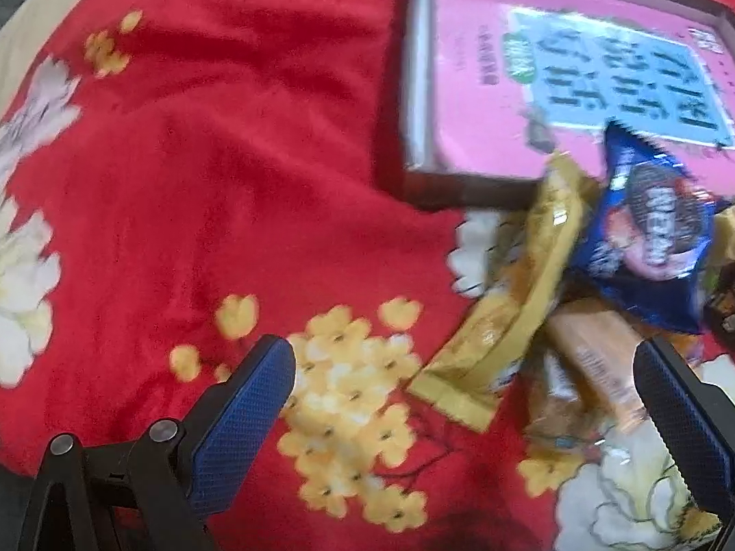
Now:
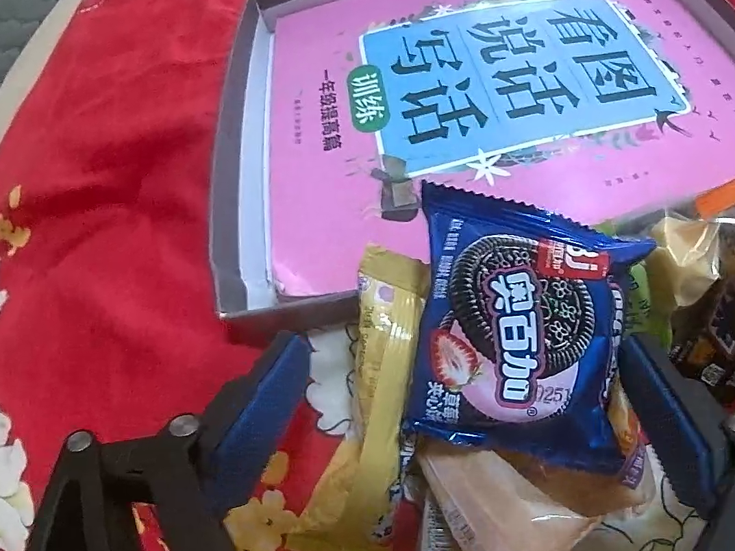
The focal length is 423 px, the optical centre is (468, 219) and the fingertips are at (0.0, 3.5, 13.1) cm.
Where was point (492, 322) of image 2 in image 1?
[646, 213]
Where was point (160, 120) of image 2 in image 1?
[323, 8]
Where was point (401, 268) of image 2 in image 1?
[572, 174]
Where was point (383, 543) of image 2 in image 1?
[498, 393]
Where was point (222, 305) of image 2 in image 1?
[415, 161]
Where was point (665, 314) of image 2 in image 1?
[715, 266]
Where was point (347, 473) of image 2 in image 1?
[506, 313]
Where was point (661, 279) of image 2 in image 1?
[720, 237]
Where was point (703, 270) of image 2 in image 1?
out of view
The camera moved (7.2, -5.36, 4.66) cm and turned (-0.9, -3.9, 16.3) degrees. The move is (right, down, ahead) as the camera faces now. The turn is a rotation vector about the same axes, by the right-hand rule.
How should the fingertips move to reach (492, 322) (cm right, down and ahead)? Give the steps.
In image 1: (646, 213)
Lens distortion: too large to triangulate
Estimated depth ≈ 10.8 cm
Right of the camera = (x - centre x) · depth / focal length = (492 - 468) · 10.8 / 423 = 0.6 cm
Down from the camera = (y - centre y) · depth / focal length = (322 - 219) · 10.8 / 423 = 2.6 cm
From the fingertips = (right, down, depth) - fingertips = (0.6, 2.6, 10.8) - (0.0, 3.5, 13.1) = (0.6, -0.9, -2.3) cm
Between the fingers? maybe
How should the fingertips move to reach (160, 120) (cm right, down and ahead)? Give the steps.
In image 1: (323, 8)
Lens distortion: too large to triangulate
Estimated depth ≈ 20.0 cm
Right of the camera ≈ -18.5 cm
Down from the camera ≈ -5.9 cm
From the fingertips = (right, down, depth) - fingertips = (-18.5, -5.9, 20.0) - (0.0, 3.5, 13.1) = (-18.5, -9.4, 6.9) cm
Between the fingers? no
